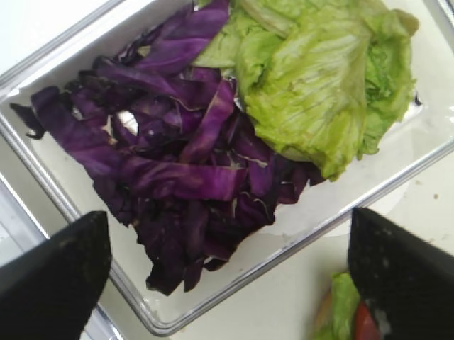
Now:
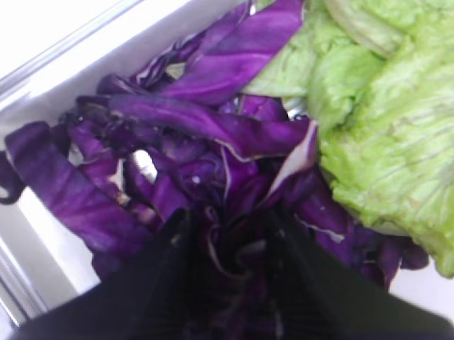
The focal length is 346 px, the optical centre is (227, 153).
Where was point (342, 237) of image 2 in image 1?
[266, 164]
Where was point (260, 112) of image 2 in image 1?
[204, 79]
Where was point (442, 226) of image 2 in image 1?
[324, 147]
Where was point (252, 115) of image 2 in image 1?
[199, 80]
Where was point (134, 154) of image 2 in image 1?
[119, 112]
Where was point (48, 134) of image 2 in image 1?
[58, 97]
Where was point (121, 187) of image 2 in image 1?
[111, 133]
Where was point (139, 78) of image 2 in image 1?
[120, 58]
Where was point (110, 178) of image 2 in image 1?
[102, 128]
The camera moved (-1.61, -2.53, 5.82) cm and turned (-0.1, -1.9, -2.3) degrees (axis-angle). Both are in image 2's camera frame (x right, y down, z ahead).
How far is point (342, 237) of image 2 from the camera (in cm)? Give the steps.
Match in image 1: (266, 164)
Lens distortion: small
Without the rotation = (266, 164) rotated by (0.1, 1.9, 2.3) degrees = (277, 165)
Disparity in y = 165 - 237 = -72 px
Pixels from centre = 165 - 153 = 12 px
Depth = (focal length × move down - pixels from centre × move ahead) / disparity = (346 × (-2.53) - 12 × 5.82) / (-72) = (-875.38 - 69.84) / (-72) = -945.22 / (-72) = 13.1 cm
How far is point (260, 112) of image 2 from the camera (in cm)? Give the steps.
Match in image 1: (204, 79)
Lens distortion: small
Without the rotation = (204, 79) rotated by (0.1, 1.9, 2.3) degrees = (218, 78)
Disparity in x = 218 - 260 = -42 px
Pixels from centre = 218 - 227 = -9 px
Depth = (focal length × move right - pixels from centre × move ahead) / disparity = (346 × (-1.61) - (-9) × 5.82) / (-42) = (-557.06 - (-52.38)) / (-42) = -504.68 / (-42) = 12.0 cm
